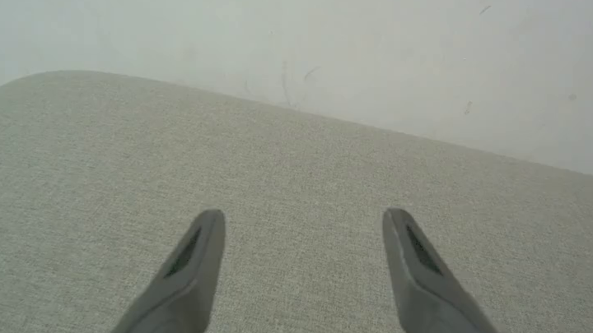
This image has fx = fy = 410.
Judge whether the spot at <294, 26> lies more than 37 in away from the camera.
no
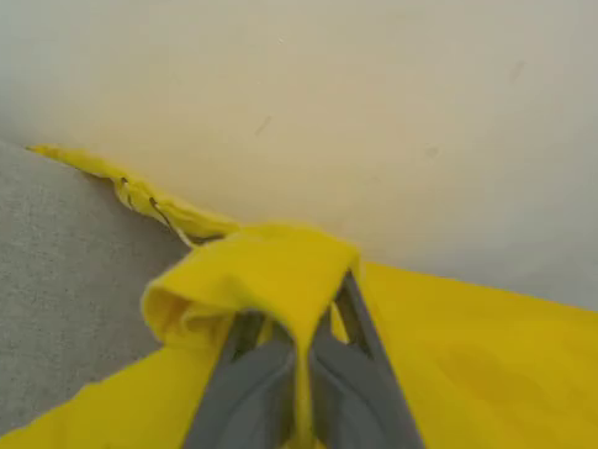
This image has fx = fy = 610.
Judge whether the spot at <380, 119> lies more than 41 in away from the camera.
no
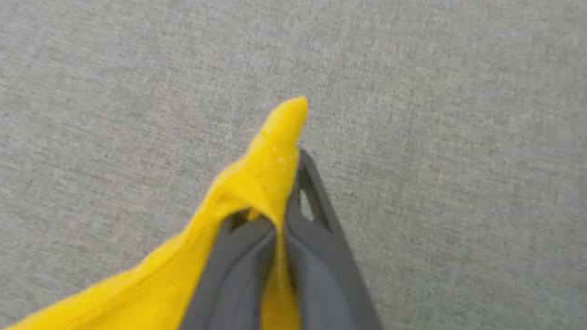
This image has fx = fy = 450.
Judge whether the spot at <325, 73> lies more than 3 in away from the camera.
yes
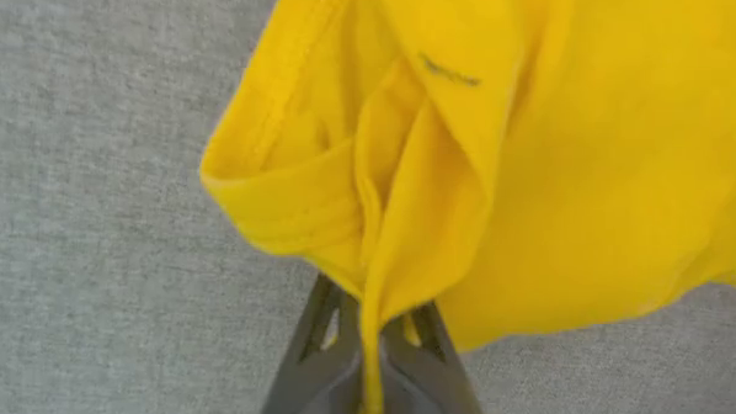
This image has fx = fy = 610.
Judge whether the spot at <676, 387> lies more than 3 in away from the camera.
yes
